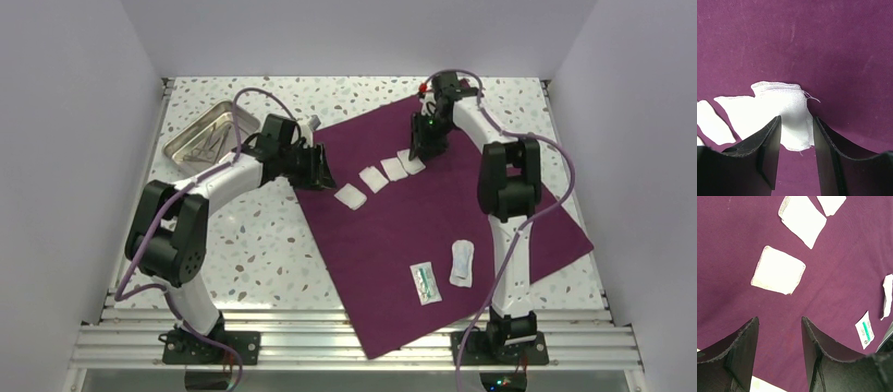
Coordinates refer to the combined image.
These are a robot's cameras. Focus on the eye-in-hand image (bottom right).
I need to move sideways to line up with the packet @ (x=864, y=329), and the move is 18.3 centimetres to the right.
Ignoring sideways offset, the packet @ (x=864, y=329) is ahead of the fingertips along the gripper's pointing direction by 10.6 centimetres.
